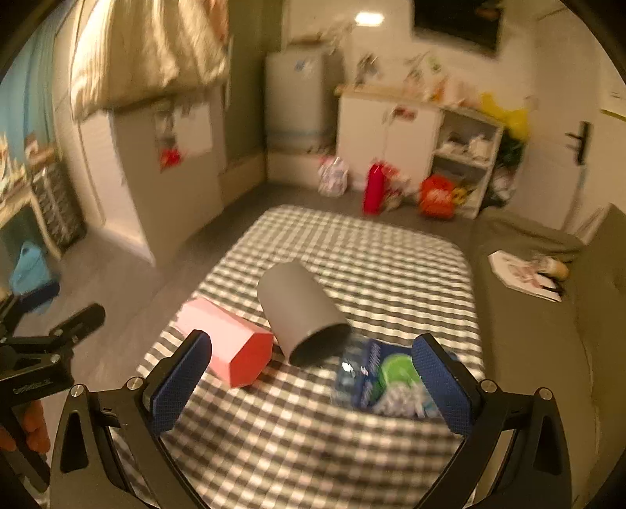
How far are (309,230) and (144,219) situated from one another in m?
0.967

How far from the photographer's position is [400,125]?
1.403 m

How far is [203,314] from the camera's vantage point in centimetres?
21.9

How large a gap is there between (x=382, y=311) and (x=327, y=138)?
169.1 centimetres

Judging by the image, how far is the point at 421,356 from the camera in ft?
0.308

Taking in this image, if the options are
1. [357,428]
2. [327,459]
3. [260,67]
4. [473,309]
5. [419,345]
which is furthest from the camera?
[260,67]

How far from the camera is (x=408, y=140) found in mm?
1440

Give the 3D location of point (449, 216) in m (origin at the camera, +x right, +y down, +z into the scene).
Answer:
(0.962, -0.324, 1.482)

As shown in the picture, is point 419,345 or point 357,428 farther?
point 357,428

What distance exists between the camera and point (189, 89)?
728 millimetres

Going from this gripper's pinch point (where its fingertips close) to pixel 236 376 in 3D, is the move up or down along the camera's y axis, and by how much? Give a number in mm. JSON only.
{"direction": "down", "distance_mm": 65}

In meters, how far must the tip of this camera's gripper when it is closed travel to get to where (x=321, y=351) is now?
0.140

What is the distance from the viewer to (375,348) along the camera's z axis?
0.608ft

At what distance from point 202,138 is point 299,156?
2.584 feet

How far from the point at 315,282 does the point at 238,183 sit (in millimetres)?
1603

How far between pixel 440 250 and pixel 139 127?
1197 millimetres

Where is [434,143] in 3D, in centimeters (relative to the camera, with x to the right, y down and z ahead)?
(84.5, -83.1, 137.5)

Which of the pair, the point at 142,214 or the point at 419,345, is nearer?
the point at 419,345

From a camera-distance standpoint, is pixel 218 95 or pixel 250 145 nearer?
pixel 218 95

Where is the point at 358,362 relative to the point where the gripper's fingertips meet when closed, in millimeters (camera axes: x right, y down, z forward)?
(35, 43, 50)

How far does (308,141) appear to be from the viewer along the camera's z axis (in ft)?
5.371

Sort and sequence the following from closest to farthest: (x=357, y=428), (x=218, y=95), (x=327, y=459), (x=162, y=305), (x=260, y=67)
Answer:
(x=327, y=459), (x=357, y=428), (x=162, y=305), (x=218, y=95), (x=260, y=67)

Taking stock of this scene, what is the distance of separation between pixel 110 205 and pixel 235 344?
143.8 cm

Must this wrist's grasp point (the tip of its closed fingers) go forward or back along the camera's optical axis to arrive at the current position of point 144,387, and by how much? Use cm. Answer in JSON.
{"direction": "back", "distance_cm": 7.1}

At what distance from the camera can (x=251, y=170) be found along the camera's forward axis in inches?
68.37

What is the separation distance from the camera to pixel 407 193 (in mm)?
1522

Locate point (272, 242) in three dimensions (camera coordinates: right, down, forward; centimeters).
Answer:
(-6.7, -3.3, 40.3)
